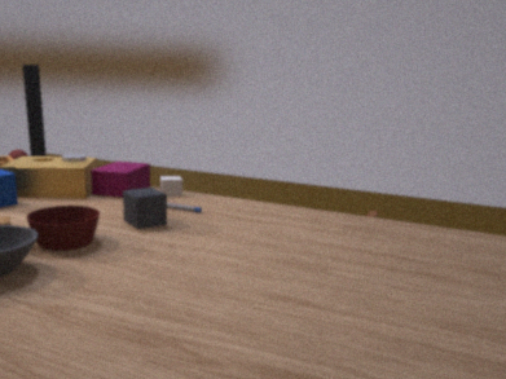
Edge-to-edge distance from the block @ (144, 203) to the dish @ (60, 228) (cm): 5 cm
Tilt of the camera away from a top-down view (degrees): 77 degrees
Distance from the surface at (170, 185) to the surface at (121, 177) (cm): 8 cm
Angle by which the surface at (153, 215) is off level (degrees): 90 degrees
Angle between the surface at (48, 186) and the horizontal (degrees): 90 degrees
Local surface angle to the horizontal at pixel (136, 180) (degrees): 90 degrees
